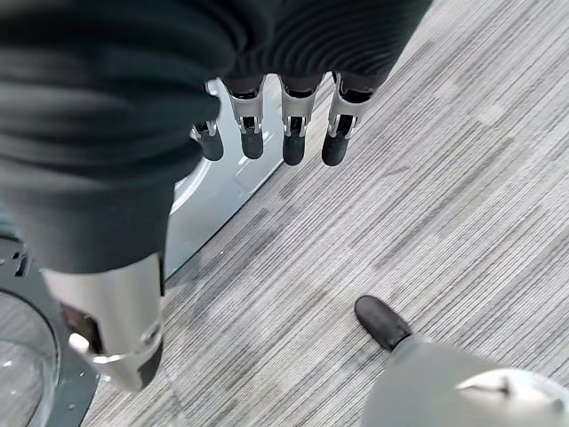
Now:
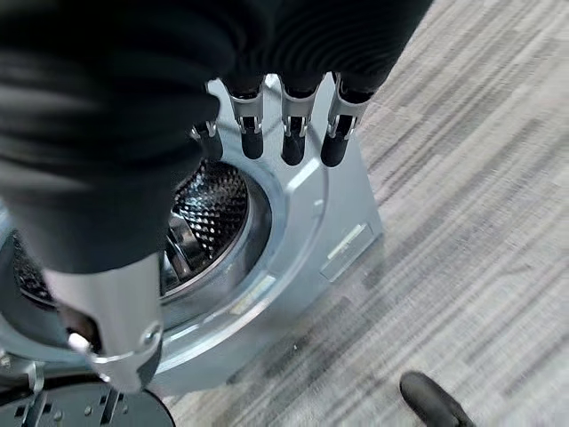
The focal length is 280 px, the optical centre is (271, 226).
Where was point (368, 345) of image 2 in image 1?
[280, 243]
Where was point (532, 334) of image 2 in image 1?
[402, 220]
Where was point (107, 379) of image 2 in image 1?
on the gripper
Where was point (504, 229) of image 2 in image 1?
[391, 139]
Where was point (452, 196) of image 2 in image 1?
hidden
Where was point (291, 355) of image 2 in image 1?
[218, 259]
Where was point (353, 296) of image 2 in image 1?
[271, 206]
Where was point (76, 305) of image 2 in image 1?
on the gripper
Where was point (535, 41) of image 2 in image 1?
out of view
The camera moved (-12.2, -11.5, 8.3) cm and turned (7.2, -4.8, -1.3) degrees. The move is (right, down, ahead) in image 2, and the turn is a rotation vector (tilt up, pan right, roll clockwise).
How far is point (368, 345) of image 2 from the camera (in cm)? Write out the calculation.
Same point in image 1: (280, 243)
Lens distortion: small
Without the rotation = (280, 243) rotated by (-7.2, 4.8, 1.3) degrees = (303, 279)
Parallax in y = 279 - 345 = -66 px
Pixels from centre = 279 - 226 = 53 px
Depth = (focal length * move down - pixels from centre * move ahead) / parallax = (280 * (-11.5) - 53 * 8.3) / (-66) = (-3220 - 439.9) / (-66) = -3659.9 / (-66) = 55.5 cm
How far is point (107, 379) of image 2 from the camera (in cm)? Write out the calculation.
Same point in image 1: it moves with the camera, so can't triangulate
Depth by eye ≈ 8.4 cm
